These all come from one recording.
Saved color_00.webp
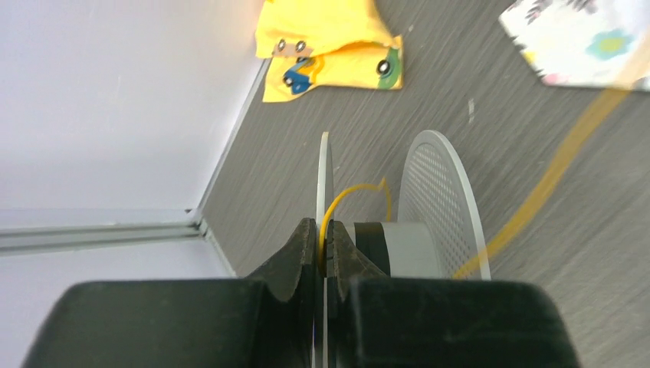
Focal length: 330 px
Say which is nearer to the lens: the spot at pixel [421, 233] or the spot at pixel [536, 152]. The spot at pixel [421, 233] is closer.
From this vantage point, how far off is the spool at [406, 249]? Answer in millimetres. About 194 millimeters from the camera.
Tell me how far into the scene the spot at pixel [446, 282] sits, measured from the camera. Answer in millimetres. Estimated at 33 millimeters.
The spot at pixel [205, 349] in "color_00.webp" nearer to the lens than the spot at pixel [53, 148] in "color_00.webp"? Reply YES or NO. YES.
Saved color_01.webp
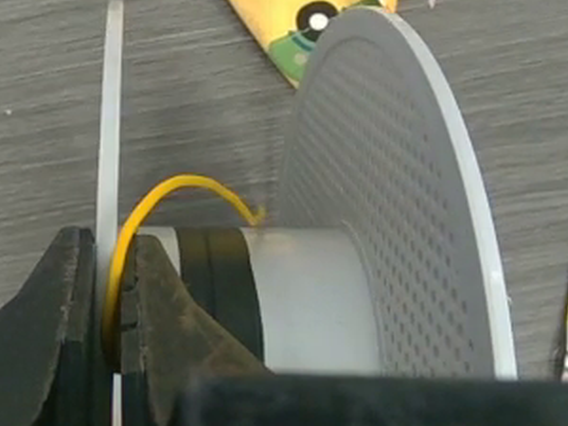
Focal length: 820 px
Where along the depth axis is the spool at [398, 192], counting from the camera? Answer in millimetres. About 186 millimeters.
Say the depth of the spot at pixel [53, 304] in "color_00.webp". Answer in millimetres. 475 millimeters from the camera.
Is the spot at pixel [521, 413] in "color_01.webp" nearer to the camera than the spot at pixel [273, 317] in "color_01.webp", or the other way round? The spot at pixel [521, 413] in "color_01.webp" sits closer.
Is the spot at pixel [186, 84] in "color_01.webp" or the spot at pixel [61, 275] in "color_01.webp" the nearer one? Going with the spot at pixel [61, 275] in "color_01.webp".
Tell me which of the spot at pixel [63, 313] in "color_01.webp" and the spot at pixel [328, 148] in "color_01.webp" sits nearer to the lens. Closer: the spot at pixel [63, 313] in "color_01.webp"
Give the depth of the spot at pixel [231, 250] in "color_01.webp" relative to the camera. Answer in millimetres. Estimated at 210 millimeters.
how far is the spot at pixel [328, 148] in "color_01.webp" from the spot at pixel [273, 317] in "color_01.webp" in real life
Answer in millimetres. roughly 51 millimeters
